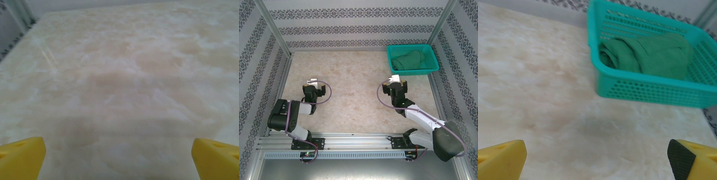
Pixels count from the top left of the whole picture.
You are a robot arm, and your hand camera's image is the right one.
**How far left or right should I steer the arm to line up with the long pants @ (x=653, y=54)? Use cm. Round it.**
That's 11 cm to the right.

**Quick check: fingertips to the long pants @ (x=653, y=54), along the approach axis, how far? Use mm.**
Around 226 mm to go.

